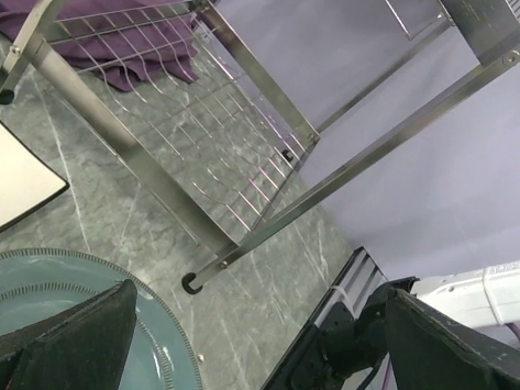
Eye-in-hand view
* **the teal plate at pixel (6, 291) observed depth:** 298 mm
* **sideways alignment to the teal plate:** Left by 185 mm
